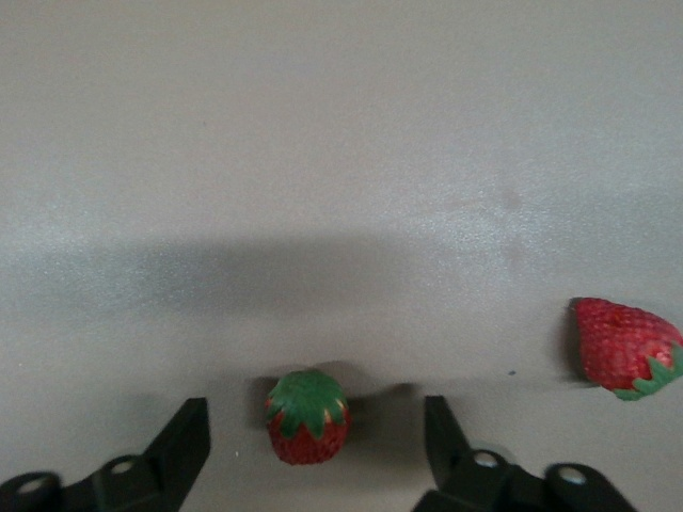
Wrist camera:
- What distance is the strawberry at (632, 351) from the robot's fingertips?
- 11.5 centimetres.
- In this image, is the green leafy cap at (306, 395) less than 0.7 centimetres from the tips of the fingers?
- No.
